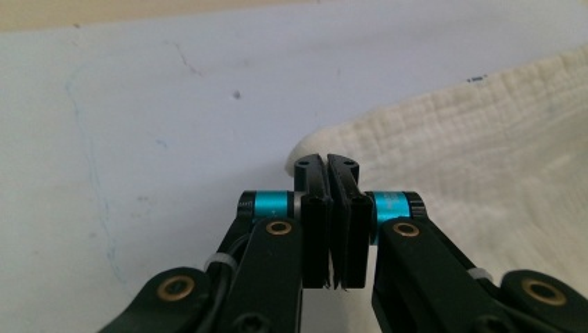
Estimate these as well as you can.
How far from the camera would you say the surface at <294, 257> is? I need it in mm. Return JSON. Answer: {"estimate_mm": 63}
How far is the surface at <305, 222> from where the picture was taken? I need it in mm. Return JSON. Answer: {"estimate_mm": 82}
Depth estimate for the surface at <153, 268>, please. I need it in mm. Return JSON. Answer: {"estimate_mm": 136}
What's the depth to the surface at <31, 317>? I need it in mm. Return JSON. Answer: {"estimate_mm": 119}
